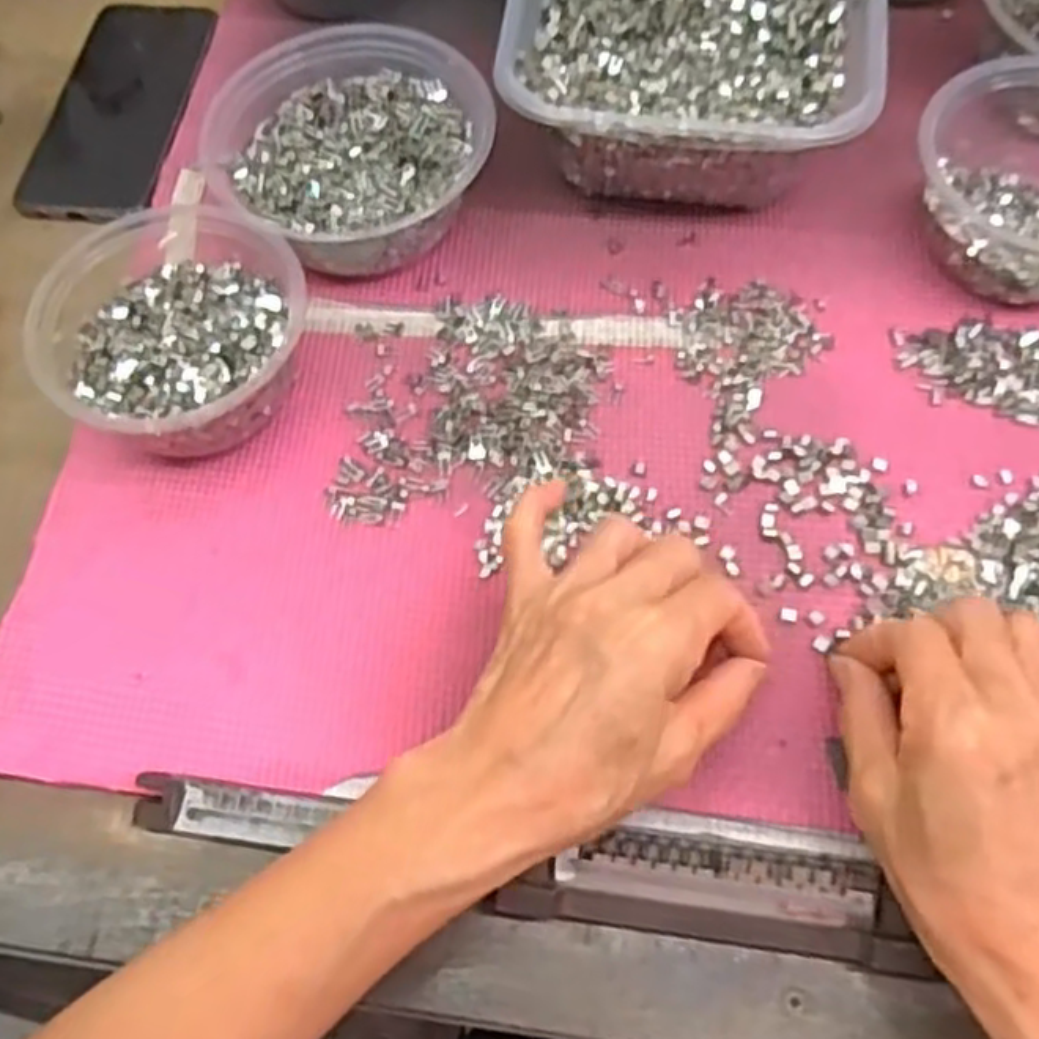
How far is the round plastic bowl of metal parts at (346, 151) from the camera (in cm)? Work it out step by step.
Endpoints: (197, 150), (492, 150)
Actual size ≈ 14.7 cm
Size in the image = 492 - 197 = 295 px
Focal length ≈ 1020 px
Distance = focal length * actual size / size in the image = 1020 * 14.7 / 295 = 50.8 cm
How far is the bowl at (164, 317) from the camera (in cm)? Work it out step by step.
Endpoints: (22, 331), (303, 331)
Actual size ≈ 12.6 cm
Size in the image = 303 - 22 = 281 px
Distance = focal length * actual size / size in the image = 1020 * 12.6 / 281 = 45.7 cm
